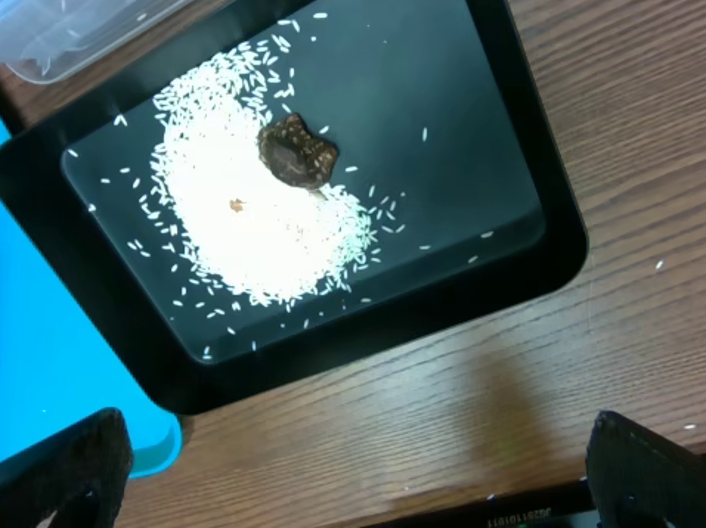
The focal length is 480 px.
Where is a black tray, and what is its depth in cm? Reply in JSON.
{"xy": [480, 179], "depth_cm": 26.3}
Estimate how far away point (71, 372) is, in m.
0.350
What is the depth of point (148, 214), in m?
0.293
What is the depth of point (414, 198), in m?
0.270
